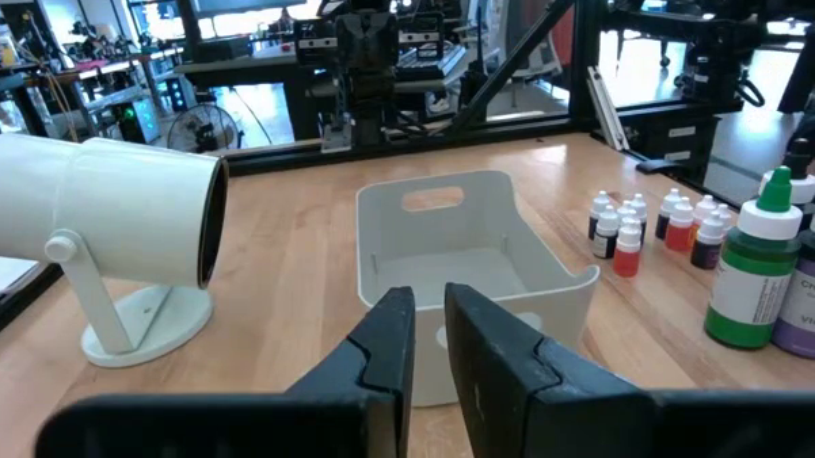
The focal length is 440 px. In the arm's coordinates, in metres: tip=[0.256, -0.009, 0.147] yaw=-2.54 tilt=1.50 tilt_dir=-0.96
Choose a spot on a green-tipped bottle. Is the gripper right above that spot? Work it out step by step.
Green-tipped bottle: pixel (762, 245)
Spot straight below the gripper: below the picture
Gap right in the picture: about 0.203 m
Gap up in the picture: about 0.133 m
Picture right, in the arm's axes = (cos(yaw), sin(yaw)) = (cos(-2.54), sin(-2.54)) = (-0.824, -0.566)
Picture up, in the arm's axes = (-sin(yaw), cos(yaw)) = (0.566, -0.824)
Move = gap right * picture right + gap up * picture up = 0.203 * (-0.824, -0.566) + 0.133 * (0.566, -0.824) = (-0.092, -0.224) m
New position = tip + move = (0.256, -0.009) + (-0.092, -0.224) = (0.164, -0.233) m
Length of the move = sqrt((-0.092)^2 + (-0.224)^2) = 0.242 m
Lined up (within 0.02 m)? 0.242 >= 0.02, so no
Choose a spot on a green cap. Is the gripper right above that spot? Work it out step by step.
Green cap: pixel (774, 202)
Spot straight below the gripper: below the picture
Gap right in the picture: about 0.207 m
Gap up in the picture: about 0.137 m
Picture right, in the arm's axes = (cos(yaw), sin(yaw)) = (cos(-2.54), sin(-2.54)) = (-0.824, -0.566)
Picture up, in the arm's axes = (-sin(yaw), cos(yaw)) = (0.566, -0.824)
Move = gap right * picture right + gap up * picture up = 0.207 * (-0.824, -0.566) + 0.137 * (0.566, -0.824) = (-0.093, -0.230) m
New position = tip + move = (0.256, -0.009) + (-0.093, -0.230) = (0.163, -0.239) m
Length of the move = sqrt((-0.093)^2 + (-0.230)^2) = 0.248 m
Lined up (within 0.02 m)? 0.248 >= 0.02, so no
